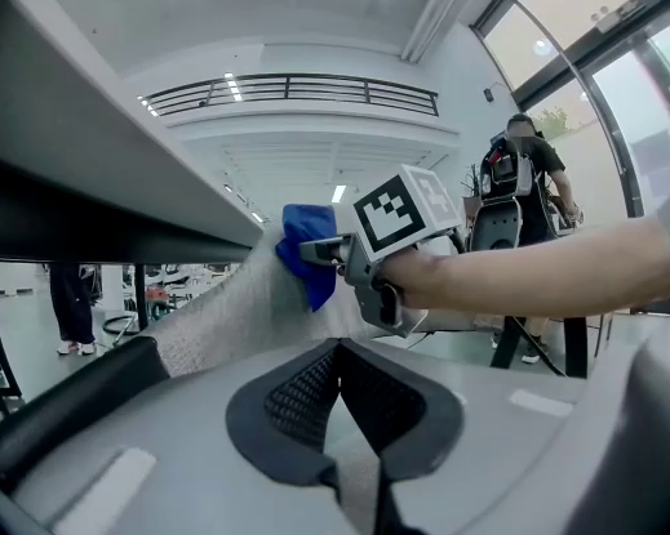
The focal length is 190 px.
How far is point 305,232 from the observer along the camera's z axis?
0.859 ft

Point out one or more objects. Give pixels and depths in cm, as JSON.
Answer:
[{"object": "cloth", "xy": [309, 237], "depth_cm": 26.4}]

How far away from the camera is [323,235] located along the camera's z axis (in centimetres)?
27.1

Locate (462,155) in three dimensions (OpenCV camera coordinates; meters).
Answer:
(2.013, -1.737, 2.413)

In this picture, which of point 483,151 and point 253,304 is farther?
point 483,151

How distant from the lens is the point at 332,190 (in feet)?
16.098

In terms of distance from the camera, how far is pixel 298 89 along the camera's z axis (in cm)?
230.1

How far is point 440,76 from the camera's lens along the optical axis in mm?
2261

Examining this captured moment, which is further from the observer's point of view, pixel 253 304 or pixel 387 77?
pixel 387 77

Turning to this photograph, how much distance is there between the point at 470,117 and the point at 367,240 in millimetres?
3475

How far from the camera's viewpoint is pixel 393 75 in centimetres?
250.8

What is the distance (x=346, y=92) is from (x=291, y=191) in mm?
2979

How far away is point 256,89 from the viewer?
7.303 ft

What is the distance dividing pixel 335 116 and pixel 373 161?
1.591 m

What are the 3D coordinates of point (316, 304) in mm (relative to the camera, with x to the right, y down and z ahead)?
(-27, 55, 285)

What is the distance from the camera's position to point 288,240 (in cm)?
27.3

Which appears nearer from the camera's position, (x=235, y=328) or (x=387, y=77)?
(x=235, y=328)

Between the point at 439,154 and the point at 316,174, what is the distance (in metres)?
2.529
